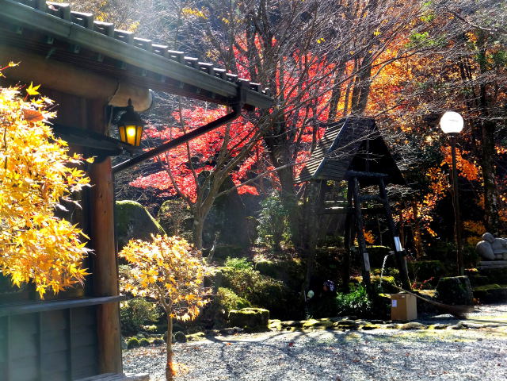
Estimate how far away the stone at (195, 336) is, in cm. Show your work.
Opposite edges: (186, 339), (205, 335)
Actual size ≈ 33.6 cm
Size in the image = √((205 - 186)² + (339 - 335)²) = 19 px
Focal length ≈ 560 px
Distance = focal length × actual size / size in the image = 560 × 33.6 / 19 = 990.3 cm
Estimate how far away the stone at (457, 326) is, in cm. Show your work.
Opposite edges: (447, 327), (466, 325)
Actual size ≈ 33.1 cm
Size in the image = √((466 - 447)² + (327 - 325)²) = 19 px
Distance = focal length × actual size / size in the image = 560 × 33.1 / 19 = 975.6 cm
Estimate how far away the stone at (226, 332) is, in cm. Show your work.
Opposite edges: (219, 332), (236, 330)
Actual size ≈ 31.8 cm
Size in the image = √((236 - 219)² + (332 - 330)²) = 17 px
Distance = focal length × actual size / size in the image = 560 × 31.8 / 17 = 1047.5 cm
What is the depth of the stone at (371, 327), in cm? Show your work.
Opposite edges: (361, 327), (380, 327)
Actual size ≈ 35.4 cm
Size in the image = 380 - 361 = 19 px
Distance = focal length × actual size / size in the image = 560 × 35.4 / 19 = 1043.4 cm
